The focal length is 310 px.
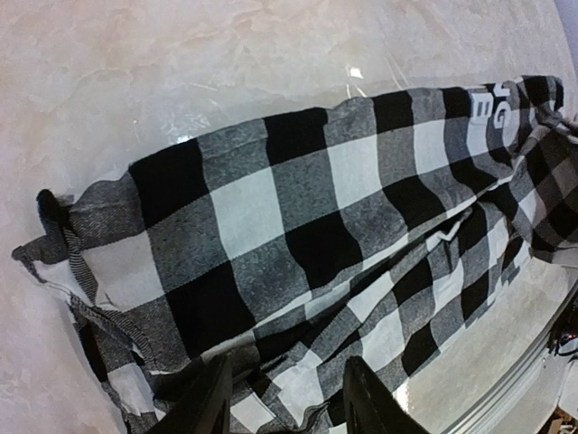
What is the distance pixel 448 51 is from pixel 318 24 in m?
0.146

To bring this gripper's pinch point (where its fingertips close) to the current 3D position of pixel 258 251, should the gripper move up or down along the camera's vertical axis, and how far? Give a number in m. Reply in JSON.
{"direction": "up", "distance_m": 0.030}

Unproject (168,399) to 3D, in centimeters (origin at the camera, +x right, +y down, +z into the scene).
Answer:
(-7.2, 11.4, 15.5)

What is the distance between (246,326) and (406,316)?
13.3cm

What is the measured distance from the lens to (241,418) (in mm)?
160

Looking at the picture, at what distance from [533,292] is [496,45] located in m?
0.358

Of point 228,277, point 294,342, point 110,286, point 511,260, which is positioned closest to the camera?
point 110,286

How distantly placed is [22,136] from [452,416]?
52.6cm

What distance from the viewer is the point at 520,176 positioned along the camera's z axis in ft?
0.790

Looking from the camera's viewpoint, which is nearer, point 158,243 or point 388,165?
point 158,243

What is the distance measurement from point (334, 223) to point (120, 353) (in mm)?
158

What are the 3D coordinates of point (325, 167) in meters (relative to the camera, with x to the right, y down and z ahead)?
(0.024, -0.027, 0.187)

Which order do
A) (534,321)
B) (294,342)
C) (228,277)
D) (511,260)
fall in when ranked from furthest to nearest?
(534,321), (511,260), (294,342), (228,277)

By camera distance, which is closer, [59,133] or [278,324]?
[59,133]

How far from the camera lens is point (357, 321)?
20.4 cm

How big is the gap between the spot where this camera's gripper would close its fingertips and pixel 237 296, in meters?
0.071

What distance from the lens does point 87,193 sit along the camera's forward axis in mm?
126

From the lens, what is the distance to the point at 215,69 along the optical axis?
0.563ft

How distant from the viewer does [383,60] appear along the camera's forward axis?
0.216m

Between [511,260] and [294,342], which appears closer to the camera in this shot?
[294,342]

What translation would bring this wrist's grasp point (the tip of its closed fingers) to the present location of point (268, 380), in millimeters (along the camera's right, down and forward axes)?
(-12, 54, 84)

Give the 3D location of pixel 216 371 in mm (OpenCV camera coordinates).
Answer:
(-21, 47, 81)

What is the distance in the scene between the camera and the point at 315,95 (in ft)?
0.647

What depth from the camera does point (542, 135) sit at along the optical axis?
252mm

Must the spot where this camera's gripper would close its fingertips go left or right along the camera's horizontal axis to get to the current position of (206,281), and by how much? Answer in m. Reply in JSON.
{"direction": "left", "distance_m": 0.043}

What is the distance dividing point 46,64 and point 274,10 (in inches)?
6.04

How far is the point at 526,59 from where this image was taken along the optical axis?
1.031 feet
